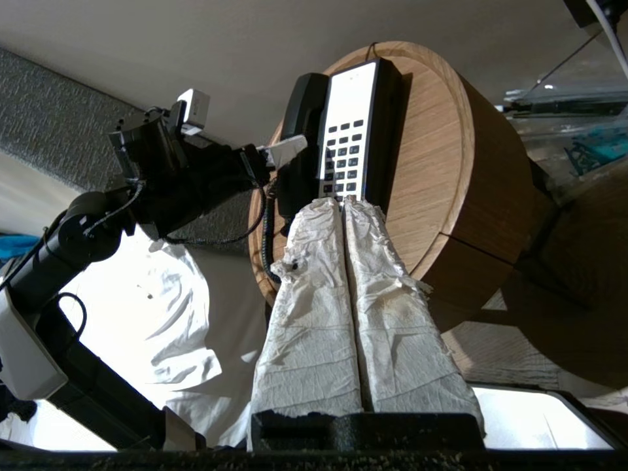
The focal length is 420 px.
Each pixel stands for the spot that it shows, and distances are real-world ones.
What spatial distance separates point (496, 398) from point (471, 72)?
57.9 centimetres

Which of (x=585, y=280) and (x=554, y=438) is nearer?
(x=554, y=438)

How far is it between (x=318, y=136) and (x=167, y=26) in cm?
36.1

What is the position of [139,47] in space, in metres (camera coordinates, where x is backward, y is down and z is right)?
(-0.741, -0.338, -0.313)

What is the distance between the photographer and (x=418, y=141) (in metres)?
0.486

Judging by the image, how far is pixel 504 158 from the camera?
471 mm

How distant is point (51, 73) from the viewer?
0.787 meters

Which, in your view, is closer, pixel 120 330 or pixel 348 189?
pixel 348 189

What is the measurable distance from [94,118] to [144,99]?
111 millimetres

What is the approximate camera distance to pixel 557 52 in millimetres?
729

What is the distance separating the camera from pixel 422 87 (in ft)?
1.633

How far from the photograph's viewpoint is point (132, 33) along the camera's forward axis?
0.707 m

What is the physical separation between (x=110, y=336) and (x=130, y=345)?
0.063 meters

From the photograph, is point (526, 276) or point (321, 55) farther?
point (526, 276)

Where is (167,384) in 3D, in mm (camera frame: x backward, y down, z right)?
(-856, 309, -305)

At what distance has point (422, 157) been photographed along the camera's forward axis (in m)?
0.476

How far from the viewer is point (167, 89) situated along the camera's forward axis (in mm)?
852

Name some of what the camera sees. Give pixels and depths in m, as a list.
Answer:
- bed (157, 307): 0.894 m
